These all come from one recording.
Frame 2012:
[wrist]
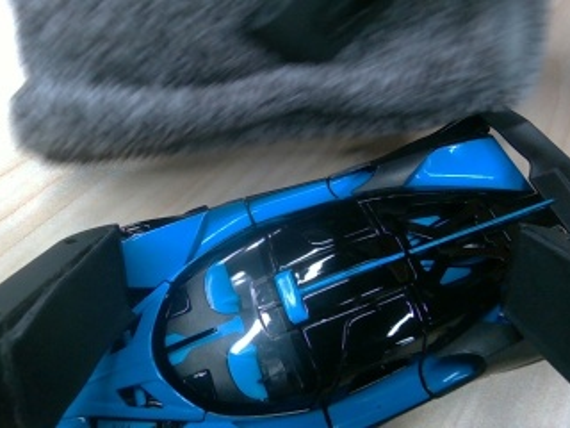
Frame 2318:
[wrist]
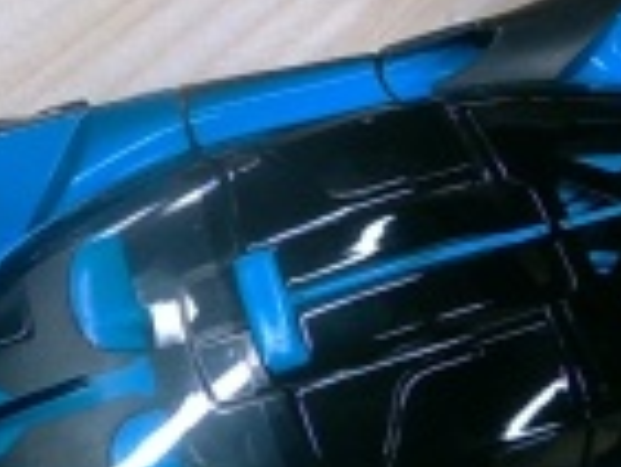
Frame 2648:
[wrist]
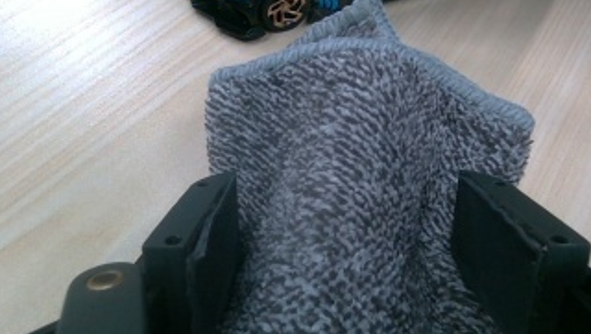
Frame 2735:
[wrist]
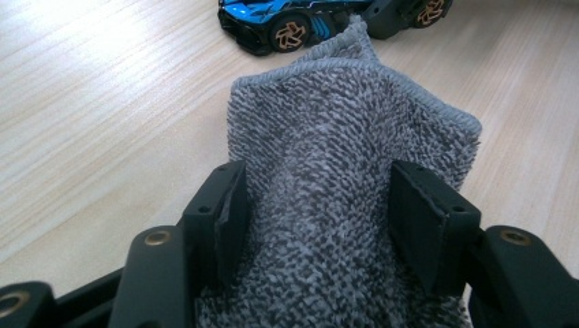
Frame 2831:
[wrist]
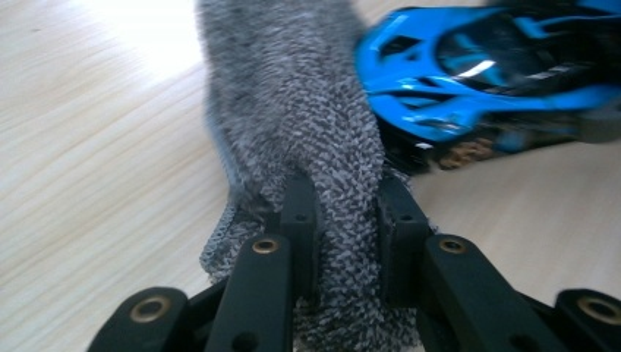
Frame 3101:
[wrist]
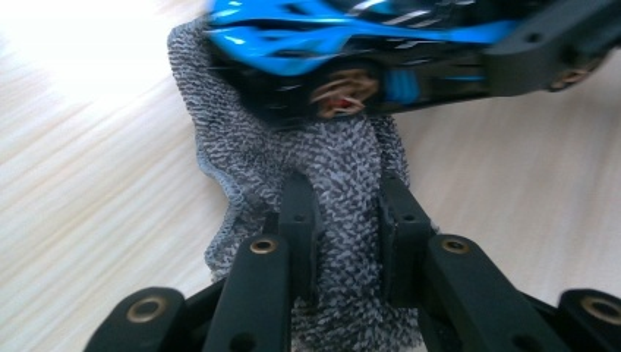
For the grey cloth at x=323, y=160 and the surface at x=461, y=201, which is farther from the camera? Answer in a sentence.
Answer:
Between the surface at x=461, y=201 and the grey cloth at x=323, y=160, the one that lies farther from the camera is the surface at x=461, y=201.
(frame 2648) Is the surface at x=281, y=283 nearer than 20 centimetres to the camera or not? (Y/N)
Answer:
Y
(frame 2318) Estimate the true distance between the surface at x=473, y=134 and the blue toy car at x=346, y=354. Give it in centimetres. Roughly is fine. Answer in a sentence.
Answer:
The vector from the surface at x=473, y=134 to the blue toy car at x=346, y=354 has a length of 3 centimetres.
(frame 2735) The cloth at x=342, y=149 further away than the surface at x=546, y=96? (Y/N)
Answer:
N
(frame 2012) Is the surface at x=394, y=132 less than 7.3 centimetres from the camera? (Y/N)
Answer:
N
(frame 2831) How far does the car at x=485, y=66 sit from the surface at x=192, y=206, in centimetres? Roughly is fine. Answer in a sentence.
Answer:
From the surface at x=192, y=206 to the car at x=485, y=66 it is 14 centimetres.
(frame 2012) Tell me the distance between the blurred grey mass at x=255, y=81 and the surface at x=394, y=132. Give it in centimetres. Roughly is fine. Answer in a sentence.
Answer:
Between the blurred grey mass at x=255, y=81 and the surface at x=394, y=132, the distance is 4 centimetres.
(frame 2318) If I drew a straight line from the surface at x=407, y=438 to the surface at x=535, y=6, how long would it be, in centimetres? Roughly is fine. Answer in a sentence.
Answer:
The surface at x=407, y=438 and the surface at x=535, y=6 sit about 6 centimetres from each other.
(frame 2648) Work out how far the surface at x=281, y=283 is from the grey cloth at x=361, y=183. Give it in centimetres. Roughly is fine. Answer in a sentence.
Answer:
The actual distance between the surface at x=281, y=283 and the grey cloth at x=361, y=183 is close to 2 centimetres.
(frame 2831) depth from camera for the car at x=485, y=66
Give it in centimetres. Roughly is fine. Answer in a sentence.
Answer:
The car at x=485, y=66 lies at roughly 12 centimetres from the camera.
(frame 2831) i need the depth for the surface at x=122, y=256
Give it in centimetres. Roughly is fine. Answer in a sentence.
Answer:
The surface at x=122, y=256 lies at roughly 14 centimetres from the camera.
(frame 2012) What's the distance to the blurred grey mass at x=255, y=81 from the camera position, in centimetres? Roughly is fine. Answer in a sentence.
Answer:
The camera sees the blurred grey mass at x=255, y=81 at a depth of 10 centimetres.
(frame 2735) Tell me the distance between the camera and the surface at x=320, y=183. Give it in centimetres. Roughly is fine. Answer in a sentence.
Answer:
The distance between the lens and the surface at x=320, y=183 is 7 centimetres.
